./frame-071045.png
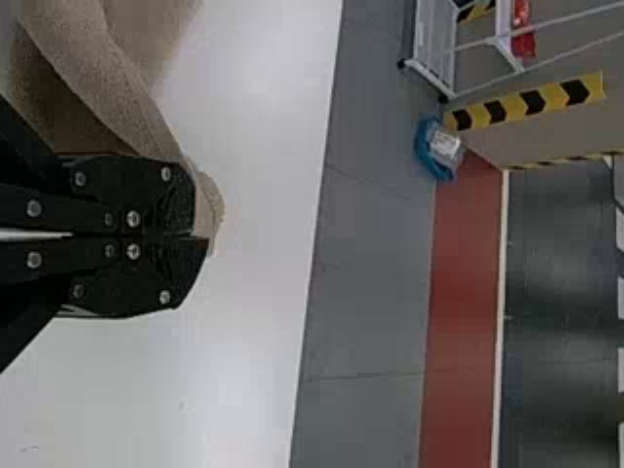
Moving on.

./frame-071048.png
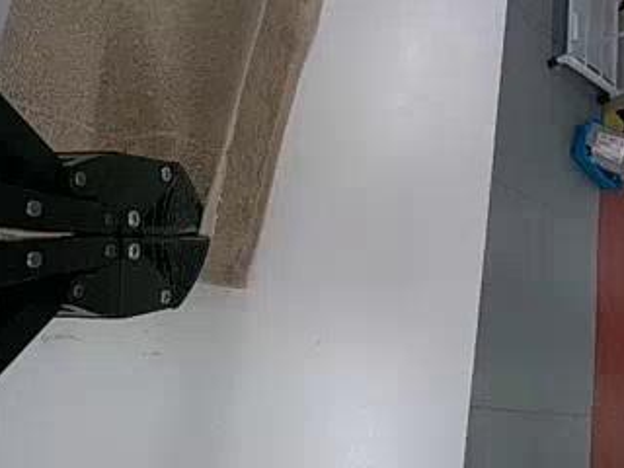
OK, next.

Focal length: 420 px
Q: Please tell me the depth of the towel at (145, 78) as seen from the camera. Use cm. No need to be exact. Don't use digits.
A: twenty-six centimetres
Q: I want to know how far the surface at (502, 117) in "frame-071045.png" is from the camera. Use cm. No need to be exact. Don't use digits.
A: two hundred ten centimetres
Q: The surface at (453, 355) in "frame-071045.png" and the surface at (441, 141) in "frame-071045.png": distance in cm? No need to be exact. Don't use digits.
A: one hundred seventeen centimetres
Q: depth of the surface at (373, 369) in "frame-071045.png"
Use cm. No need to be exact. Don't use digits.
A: one hundred eighty-two centimetres
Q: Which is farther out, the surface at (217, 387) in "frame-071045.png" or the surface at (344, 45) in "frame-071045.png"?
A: the surface at (344, 45) in "frame-071045.png"
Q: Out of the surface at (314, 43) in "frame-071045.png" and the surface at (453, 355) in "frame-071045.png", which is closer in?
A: the surface at (314, 43) in "frame-071045.png"
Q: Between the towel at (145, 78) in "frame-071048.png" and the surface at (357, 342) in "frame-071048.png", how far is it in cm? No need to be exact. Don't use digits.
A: twenty-three centimetres
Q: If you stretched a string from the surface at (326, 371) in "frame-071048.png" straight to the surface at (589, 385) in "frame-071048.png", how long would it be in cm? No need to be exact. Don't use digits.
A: one hundred eighty-seven centimetres
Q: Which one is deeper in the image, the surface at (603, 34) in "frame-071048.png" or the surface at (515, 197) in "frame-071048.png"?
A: the surface at (603, 34) in "frame-071048.png"
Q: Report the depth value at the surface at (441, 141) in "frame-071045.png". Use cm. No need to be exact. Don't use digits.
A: two hundred eleven centimetres
